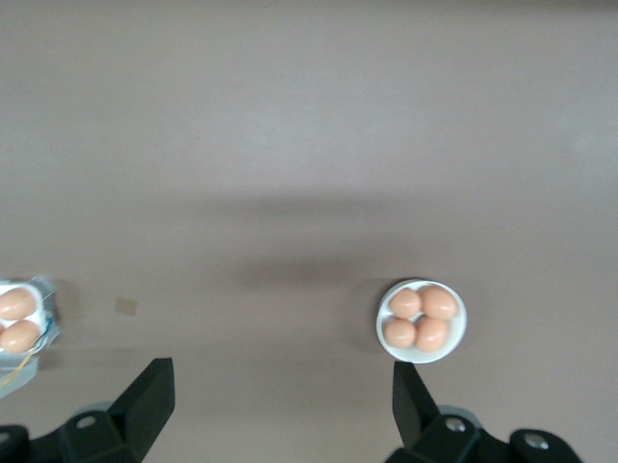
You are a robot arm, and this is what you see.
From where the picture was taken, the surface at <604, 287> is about 554 millimetres away.
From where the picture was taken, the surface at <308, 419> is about 575 millimetres away.
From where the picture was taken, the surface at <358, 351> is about 558 millimetres away.
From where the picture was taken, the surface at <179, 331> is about 544 millimetres away.
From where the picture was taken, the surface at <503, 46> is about 491 millimetres away.
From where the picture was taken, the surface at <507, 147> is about 514 millimetres away.
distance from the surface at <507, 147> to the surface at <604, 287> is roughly 265 millimetres
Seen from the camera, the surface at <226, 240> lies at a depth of 524 millimetres.
